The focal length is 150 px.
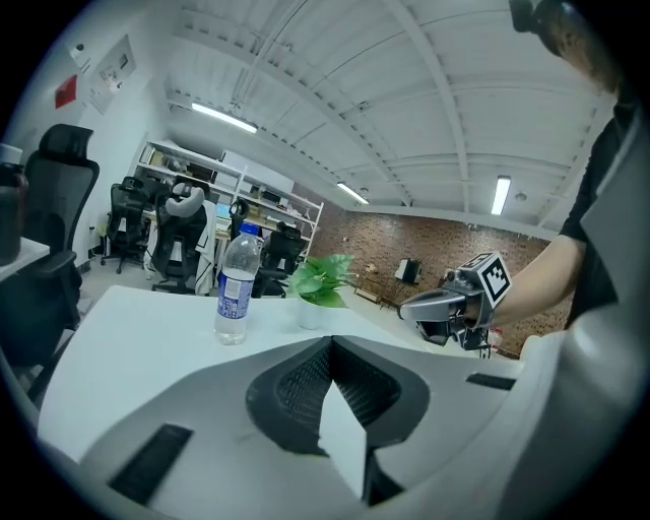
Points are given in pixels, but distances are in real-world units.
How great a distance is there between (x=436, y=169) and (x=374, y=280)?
3074mm

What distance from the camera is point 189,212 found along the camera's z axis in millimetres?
861

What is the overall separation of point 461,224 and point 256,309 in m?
4.36

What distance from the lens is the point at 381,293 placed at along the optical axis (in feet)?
13.00

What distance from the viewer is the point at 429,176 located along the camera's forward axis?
2.57m

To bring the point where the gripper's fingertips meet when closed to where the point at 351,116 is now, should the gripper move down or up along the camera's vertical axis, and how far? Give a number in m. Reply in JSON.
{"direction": "up", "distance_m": 2.151}

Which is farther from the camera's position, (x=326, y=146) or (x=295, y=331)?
(x=326, y=146)

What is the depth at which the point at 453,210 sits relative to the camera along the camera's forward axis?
3276 mm

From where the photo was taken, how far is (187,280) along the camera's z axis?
1.05 metres

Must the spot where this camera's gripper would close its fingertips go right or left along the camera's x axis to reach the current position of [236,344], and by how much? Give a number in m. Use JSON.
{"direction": "left", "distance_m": 0.192}

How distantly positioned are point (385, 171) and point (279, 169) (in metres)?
2.56

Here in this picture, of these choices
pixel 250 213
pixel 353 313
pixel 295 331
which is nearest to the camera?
pixel 295 331

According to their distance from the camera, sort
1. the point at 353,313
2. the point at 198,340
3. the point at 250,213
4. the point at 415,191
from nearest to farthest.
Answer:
the point at 198,340 → the point at 353,313 → the point at 250,213 → the point at 415,191

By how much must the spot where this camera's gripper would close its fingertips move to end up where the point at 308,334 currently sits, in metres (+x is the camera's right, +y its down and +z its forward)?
(-0.060, 0.160, 0.274)

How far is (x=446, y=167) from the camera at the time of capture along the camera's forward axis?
2097 millimetres

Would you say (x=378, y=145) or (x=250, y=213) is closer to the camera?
(x=378, y=145)

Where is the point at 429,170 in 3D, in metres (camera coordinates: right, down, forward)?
(1.940, -1.640, 2.400)

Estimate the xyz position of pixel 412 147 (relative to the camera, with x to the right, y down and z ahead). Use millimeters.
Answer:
(1410, -1792, 2041)

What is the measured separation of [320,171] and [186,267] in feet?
11.81

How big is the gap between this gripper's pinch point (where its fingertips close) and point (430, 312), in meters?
0.18

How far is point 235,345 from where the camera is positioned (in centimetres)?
25.3

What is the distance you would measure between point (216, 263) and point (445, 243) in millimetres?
4595

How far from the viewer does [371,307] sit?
10.340 feet

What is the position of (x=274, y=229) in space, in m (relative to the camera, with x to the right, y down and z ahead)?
(-1.083, -0.544, 3.013)

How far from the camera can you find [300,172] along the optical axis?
381.8 centimetres

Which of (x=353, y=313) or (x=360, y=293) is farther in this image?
(x=360, y=293)

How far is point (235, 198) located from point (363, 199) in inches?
123.70
